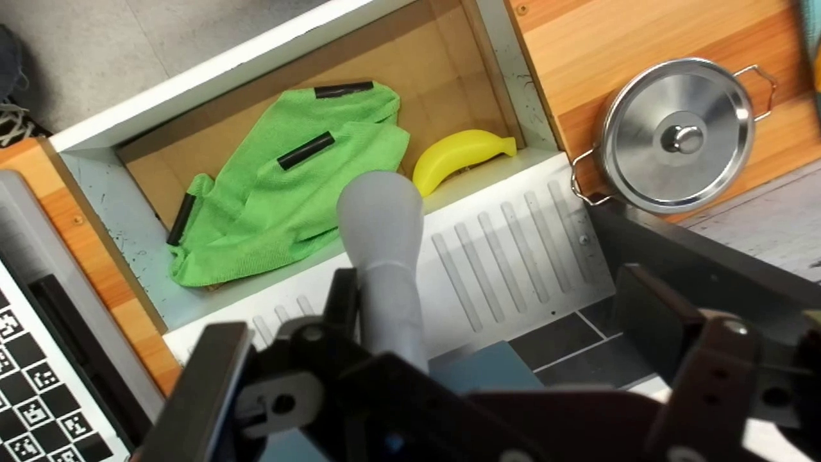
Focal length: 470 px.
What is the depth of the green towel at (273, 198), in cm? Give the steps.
Physical span ≈ 24.6 cm
Edge pixels: (182, 286), (389, 88)
Span in the image = √((389 − 182)² + (286 − 88)²) = 286 px
Distance from the camera = focal length × physical span ÷ span in the image = 470 × 24.6 ÷ 286 = 40.4 cm
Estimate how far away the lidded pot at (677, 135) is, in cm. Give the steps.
Physical span ≈ 10.1 cm
Edge pixels: (596, 125), (752, 145)
Span in the image = √((752 − 596)² + (145 − 125)²) = 157 px
Distance from the camera = focal length × physical span ÷ span in the image = 470 × 10.1 ÷ 157 = 30.2 cm
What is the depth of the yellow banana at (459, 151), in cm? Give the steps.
Physical span ≈ 3.2 cm
Edge pixels: (452, 134), (467, 168)
Span in the image = √((467 − 452)² + (168 − 134)²) = 37 px
Distance from the camera = focal length × physical span ÷ span in the image = 470 × 3.2 ÷ 37 = 40.6 cm
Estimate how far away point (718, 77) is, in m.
0.29
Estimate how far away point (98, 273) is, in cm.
34.2
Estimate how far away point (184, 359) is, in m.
0.36
